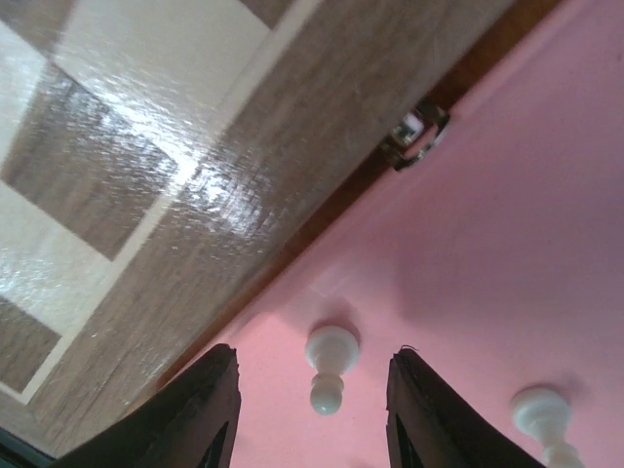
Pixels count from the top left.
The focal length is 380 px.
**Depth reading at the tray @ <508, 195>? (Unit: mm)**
89 mm.

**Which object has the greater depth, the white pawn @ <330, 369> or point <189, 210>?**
The white pawn @ <330, 369>.

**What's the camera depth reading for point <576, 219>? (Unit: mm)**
89 mm.

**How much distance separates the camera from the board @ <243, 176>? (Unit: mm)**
75 mm.

